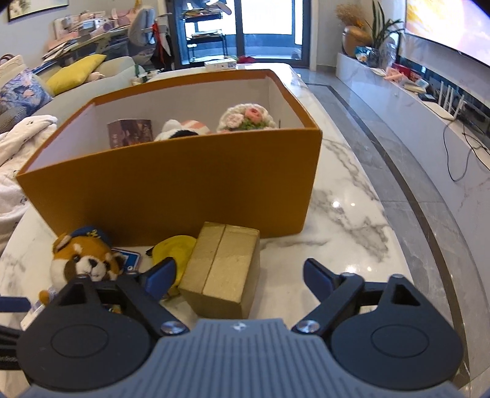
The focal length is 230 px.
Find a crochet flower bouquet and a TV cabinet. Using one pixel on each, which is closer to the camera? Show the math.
Crochet flower bouquet: pixel (245, 118), depth ≈ 21.1 cm
TV cabinet: pixel (412, 115), depth ≈ 96.5 cm
Compare the depths: 21.1 < 96.5
Closer: crochet flower bouquet
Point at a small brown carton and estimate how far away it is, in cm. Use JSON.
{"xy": [130, 133], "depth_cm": 28.1}
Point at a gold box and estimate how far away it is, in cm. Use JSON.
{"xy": [224, 269], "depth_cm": 14.4}
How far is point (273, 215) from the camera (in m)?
0.206
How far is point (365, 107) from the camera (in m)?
1.490
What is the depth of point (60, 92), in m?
1.029
